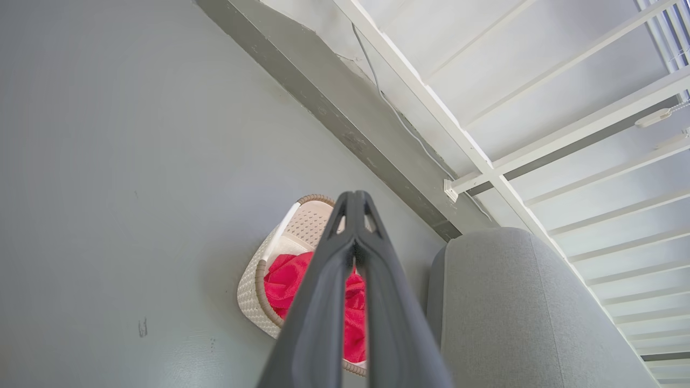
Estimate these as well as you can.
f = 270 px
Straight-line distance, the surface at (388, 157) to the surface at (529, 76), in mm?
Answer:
575
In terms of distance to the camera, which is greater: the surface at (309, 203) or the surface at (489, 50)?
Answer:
surface at (489, 50)
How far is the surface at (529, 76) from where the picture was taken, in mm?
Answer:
884
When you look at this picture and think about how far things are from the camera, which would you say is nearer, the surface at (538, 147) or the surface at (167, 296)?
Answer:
surface at (167, 296)
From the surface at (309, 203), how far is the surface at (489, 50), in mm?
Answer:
839
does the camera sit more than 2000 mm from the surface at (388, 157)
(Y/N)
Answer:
N
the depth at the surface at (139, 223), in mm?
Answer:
398
